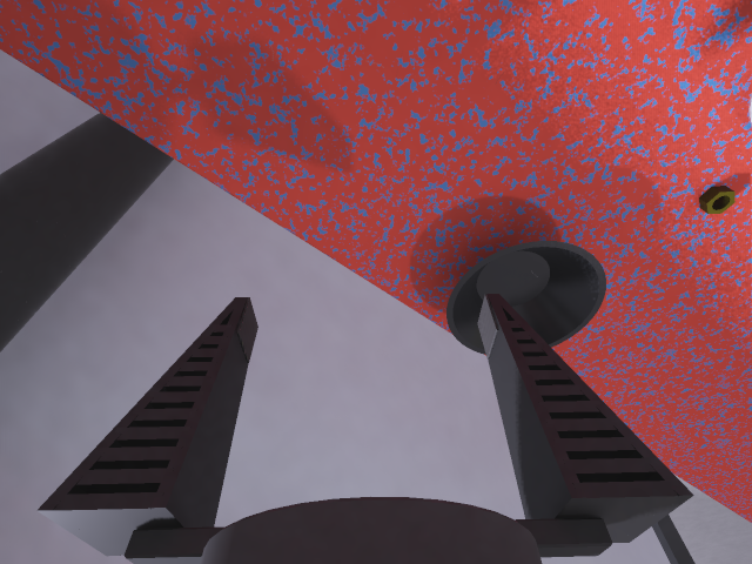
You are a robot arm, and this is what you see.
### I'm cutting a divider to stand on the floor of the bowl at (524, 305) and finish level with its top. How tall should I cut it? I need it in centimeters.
roughly 2.2cm

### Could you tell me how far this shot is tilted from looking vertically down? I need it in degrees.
roughly 40 deg

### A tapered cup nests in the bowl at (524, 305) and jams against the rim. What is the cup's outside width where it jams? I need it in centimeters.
roughly 8.0cm

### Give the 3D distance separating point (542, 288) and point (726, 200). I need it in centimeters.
roughly 10.1cm

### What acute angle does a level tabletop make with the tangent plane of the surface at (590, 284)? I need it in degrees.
roughly 51 deg

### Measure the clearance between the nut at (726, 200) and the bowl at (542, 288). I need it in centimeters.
roughly 6.3cm

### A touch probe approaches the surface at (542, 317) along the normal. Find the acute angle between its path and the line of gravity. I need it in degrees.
roughly 51 deg

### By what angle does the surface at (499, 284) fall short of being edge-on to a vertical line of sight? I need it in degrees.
roughly 90 deg

